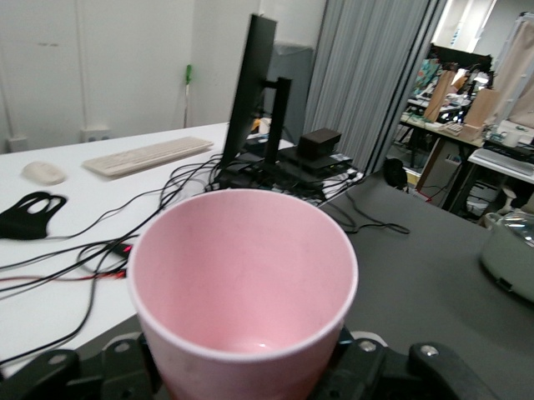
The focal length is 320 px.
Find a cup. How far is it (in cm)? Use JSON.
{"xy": [243, 287], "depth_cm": 15.4}
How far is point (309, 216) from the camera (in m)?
0.125
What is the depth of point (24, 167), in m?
0.812
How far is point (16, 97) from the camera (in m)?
1.736
